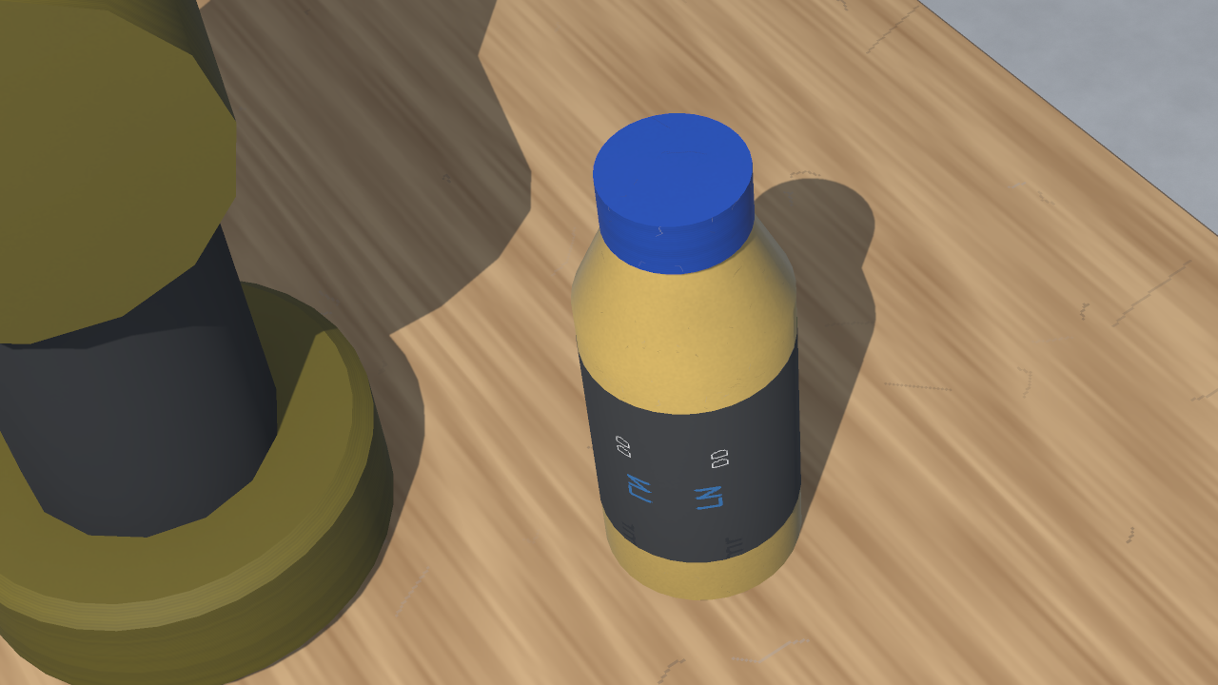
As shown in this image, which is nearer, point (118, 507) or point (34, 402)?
point (34, 402)

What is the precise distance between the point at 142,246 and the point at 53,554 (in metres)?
0.10

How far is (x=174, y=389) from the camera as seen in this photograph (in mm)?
405

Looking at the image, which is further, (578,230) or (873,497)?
(578,230)

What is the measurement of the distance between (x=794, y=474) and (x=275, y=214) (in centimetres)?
17.6

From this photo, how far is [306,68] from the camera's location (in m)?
0.58

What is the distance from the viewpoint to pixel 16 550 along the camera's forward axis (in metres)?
0.43

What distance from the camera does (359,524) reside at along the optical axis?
1.464ft

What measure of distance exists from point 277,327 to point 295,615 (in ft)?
0.23

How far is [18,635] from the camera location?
1.439 ft

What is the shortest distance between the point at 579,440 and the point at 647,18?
0.496ft

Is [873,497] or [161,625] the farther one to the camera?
[873,497]

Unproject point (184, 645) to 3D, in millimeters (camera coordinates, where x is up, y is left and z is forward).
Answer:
(-64, 90, 428)

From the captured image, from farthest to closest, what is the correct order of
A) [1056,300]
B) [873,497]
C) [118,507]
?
[1056,300]
[873,497]
[118,507]

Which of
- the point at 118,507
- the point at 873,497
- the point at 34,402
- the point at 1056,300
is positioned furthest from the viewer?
the point at 1056,300

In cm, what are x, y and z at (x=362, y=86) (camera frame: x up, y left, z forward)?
(7.2, 7.0, 57.0)

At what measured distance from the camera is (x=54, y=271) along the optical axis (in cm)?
35.3

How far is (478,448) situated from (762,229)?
0.12 meters

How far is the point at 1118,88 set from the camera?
5.501 ft

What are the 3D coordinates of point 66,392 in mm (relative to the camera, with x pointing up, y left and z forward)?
(-10, 106, 394)

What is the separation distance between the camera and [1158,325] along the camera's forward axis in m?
0.49

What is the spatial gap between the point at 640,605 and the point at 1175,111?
1310 mm

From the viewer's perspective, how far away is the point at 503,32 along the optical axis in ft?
1.90
